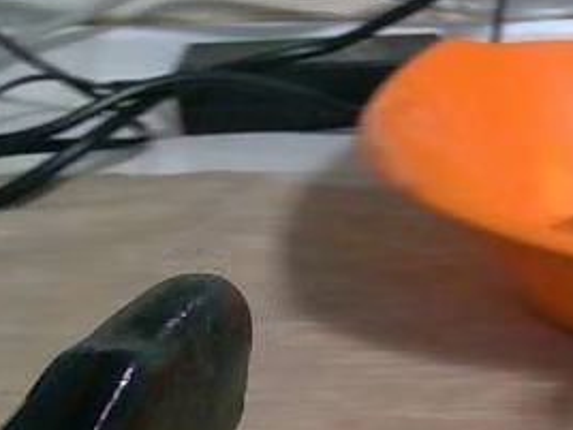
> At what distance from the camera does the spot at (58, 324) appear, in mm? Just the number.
274
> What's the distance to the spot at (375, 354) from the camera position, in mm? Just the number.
242
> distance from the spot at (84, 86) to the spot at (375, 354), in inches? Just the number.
10.2
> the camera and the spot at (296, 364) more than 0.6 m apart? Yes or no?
no
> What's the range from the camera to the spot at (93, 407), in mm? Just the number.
73
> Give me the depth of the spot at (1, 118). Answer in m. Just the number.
0.428
